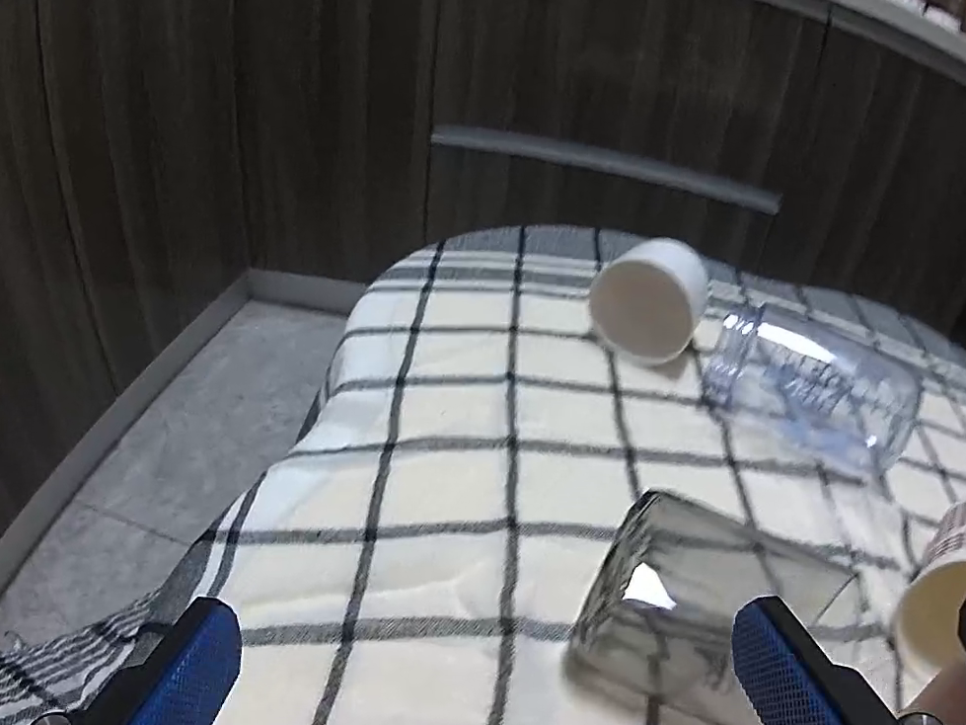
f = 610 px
From this vantage point, how far off is the cloth near column 396, row 513, in cm? Digits only.

26.4

From this vantage point, how far off is the red-patterned paper cup near column 952, row 582, in cm? Digits only.

19.6

From this vantage point, how far off is the white cup near column 647, row 312, in cm? Digits only.

35.0

Would a 9cm slot accommodate the white cup near column 647, row 312 widthwise?

Yes.

